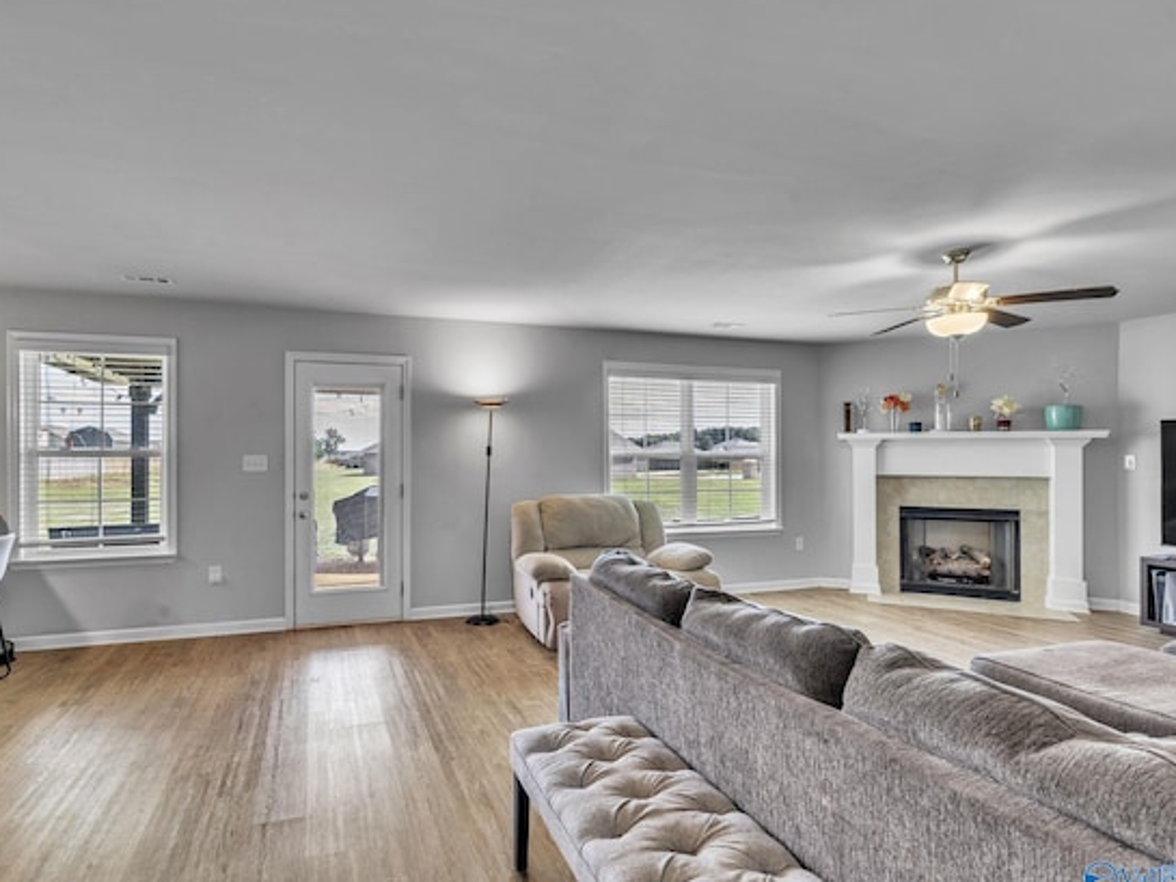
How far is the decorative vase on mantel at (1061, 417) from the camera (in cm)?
538.3
